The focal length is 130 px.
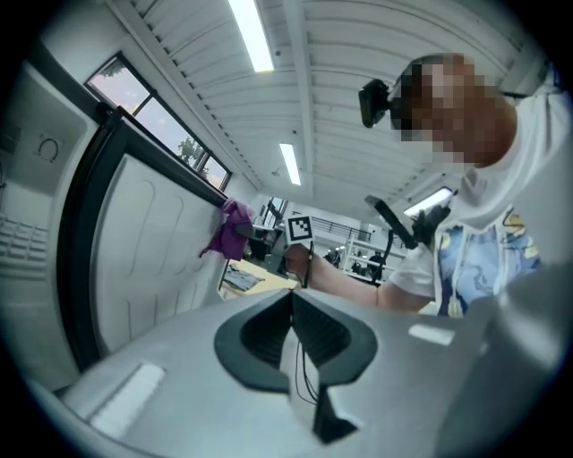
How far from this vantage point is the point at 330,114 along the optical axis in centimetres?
132.0

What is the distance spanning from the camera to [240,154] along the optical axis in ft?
9.292

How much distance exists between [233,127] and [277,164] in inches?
45.77

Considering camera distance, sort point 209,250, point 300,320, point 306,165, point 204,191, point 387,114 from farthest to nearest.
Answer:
point 306,165, point 387,114, point 209,250, point 204,191, point 300,320

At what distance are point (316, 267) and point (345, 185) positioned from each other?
9.312 feet

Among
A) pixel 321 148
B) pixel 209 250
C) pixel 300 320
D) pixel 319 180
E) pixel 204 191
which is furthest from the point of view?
pixel 319 180

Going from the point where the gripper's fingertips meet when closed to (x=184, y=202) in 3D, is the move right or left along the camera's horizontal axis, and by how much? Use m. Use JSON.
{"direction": "left", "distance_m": 0.171}

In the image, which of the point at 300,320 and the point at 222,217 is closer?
the point at 300,320

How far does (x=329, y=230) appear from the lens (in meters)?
4.450

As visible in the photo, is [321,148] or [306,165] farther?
[306,165]

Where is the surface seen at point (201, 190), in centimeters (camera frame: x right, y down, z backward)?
(-14.6, -6.0, -20.7)

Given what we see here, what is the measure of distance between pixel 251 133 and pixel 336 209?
282.8cm

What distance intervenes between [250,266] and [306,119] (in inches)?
72.41

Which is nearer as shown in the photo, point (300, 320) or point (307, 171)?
point (300, 320)

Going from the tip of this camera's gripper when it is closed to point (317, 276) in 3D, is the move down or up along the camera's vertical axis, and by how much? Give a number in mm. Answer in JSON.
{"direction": "down", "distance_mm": 69}

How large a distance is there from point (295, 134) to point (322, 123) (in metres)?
0.495

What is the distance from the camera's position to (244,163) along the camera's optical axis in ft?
10.223

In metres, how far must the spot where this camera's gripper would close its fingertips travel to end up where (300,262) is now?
0.210

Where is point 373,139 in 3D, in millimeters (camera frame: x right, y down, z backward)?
(1124, -1111, -1406)

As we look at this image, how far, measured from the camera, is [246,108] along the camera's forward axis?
155.5 cm

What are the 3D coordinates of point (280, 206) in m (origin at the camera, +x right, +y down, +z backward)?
(-0.221, -0.664, -4.798)

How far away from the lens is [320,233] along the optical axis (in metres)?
4.478

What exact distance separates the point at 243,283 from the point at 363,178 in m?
2.546

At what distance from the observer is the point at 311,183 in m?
2.983

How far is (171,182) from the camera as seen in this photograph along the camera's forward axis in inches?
5.83

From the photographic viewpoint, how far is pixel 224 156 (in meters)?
2.688

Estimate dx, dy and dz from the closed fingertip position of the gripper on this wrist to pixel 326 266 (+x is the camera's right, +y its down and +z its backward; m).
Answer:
(0.086, 0.046, -0.199)
